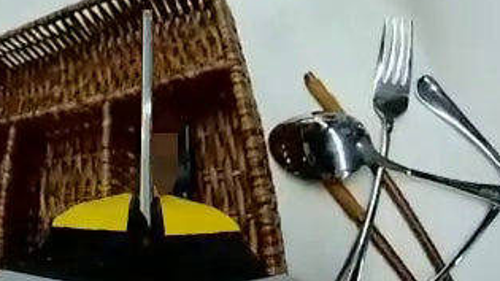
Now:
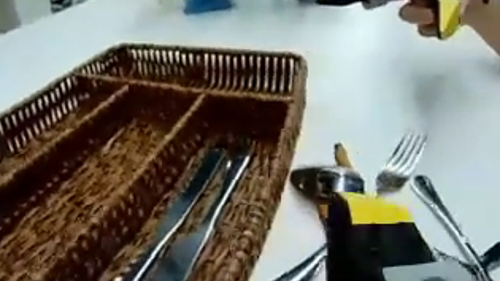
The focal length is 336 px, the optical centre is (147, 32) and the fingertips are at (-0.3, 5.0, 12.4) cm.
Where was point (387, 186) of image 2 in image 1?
[390, 115]
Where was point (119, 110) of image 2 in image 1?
[26, 159]
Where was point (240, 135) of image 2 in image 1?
[180, 116]
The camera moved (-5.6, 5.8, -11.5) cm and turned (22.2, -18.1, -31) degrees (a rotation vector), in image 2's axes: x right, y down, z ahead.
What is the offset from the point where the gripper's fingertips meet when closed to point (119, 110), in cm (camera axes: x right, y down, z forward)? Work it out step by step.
In image 1: (26, 159)
Lens distortion: large, but it mostly cancels out here
Without the rotation = (26, 159) rotated by (-22.2, 18.1, 31) degrees = (32, 243)
Disparity in y = 243 - 110 = 133 px
Pixels from centre = 243 - 32 = 211 px
Depth = (focal length · move down - pixels from centre · move ahead) / disparity = (336 · 5.8 - 211 · (-11.5)) / 133 = (1948.8 - (-2426.5)) / 133 = 4375.3 / 133 = 32.9 cm
Right of the camera = (x - centre x) · depth / focal length = (119 - 147) · 32.9 / 336 = -2.7 cm
Down from the camera = (y - centre y) · depth / focal length = (110 - 32) · 32.9 / 336 = 7.6 cm
Offset = (right, down, depth) - fingertips = (-2.7, 7.6, 32.9) - (-0.3, 5.0, 12.4) = (-2.4, 2.6, 20.5) cm
Is that point where the fingertips would close? no
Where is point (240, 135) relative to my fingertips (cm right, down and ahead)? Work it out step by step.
In image 1: (180, 116)
Lens distortion: small
Without the rotation = (180, 116) rotated by (-22.2, 18.1, 31) degrees = (203, 325)
Disparity in y = 325 - 135 = 190 px
Pixels from centre = 325 - 32 = 293 px
Depth = (focal length · move down - pixels from centre · move ahead) / disparity = (336 · 5.8 - 293 · (-11.5)) / 190 = (1948.8 - (-3369.5)) / 190 = 5318.3 / 190 = 28.0 cm
Right of the camera ≈ 8.3 cm
Down from the camera ≈ 9.1 cm
Offset = (right, down, depth) - fingertips = (8.3, 9.1, 28.0) - (-0.3, 5.0, 12.4) = (8.6, 4.1, 15.6) cm
Is that point where the fingertips would close? no
